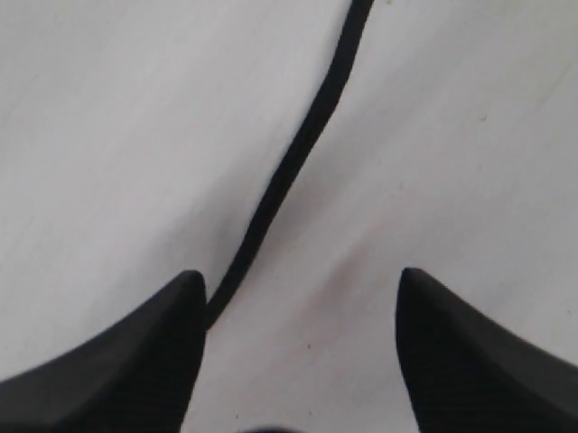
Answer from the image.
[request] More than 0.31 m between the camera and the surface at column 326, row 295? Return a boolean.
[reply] False
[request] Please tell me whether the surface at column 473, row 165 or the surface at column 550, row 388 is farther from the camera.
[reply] The surface at column 473, row 165
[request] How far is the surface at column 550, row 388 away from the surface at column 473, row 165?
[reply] ~0.119 m
